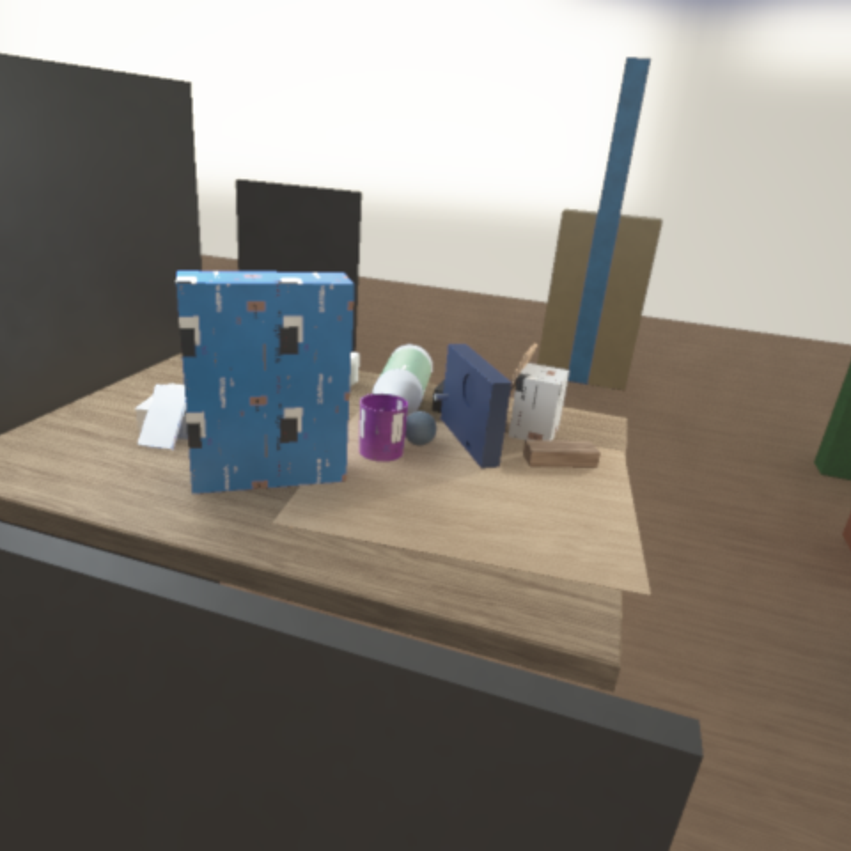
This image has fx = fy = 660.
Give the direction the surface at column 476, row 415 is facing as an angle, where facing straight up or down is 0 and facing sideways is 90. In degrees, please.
89 deg
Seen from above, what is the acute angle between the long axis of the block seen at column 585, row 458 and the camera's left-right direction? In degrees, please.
7 deg
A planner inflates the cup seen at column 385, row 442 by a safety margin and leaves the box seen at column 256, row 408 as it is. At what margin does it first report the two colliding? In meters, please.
0.03 meters
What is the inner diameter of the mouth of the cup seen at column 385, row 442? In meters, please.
0.05 meters
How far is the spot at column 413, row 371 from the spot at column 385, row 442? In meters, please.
0.16 meters
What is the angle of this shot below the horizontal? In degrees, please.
24 deg
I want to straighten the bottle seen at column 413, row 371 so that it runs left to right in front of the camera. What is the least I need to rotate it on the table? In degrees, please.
83 deg
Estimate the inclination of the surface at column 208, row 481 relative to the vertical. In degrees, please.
0 deg
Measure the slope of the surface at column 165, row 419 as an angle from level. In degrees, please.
45 deg
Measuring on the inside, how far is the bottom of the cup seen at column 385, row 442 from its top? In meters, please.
0.06 meters
